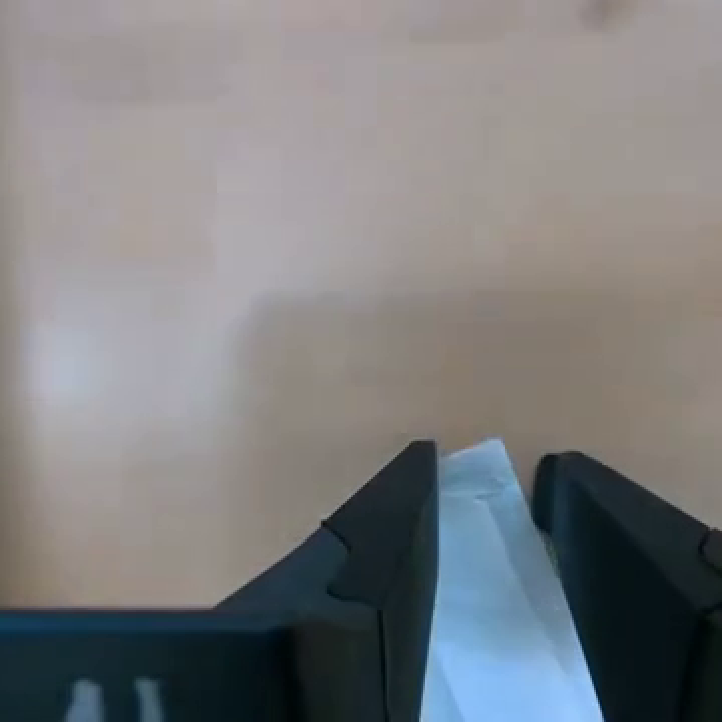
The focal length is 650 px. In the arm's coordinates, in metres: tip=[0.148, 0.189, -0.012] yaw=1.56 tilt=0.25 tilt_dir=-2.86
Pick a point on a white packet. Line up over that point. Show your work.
White packet: at (488, 582)
Where the gripper would land: (506, 479)
Error right in the image ≈ -0.003 m
Error up in the image ≈ -0.017 m
Image right, in the arm's axes = (cos(yaw), sin(yaw)) = (cos(1.56), sin(1.56)) = (0.011, 1.000)
Image up, in the arm's axes = (-sin(yaw), cos(yaw)) = (-1.000, 0.011)
Move = error right × image right + error up × image up = -0.003 × (0.011, 1.000) + (-0.017) × (-1.000, 0.011) = (0.017, -0.003) m
New position = tip + move = (0.148, 0.189) + (0.017, -0.003) = (0.165, 0.186) m
Distance to move = √(0.017² + (-0.003)²) = 0.017 m
Lined up before the move (within 0.02 m)? 0.017 < 0.02, so yes
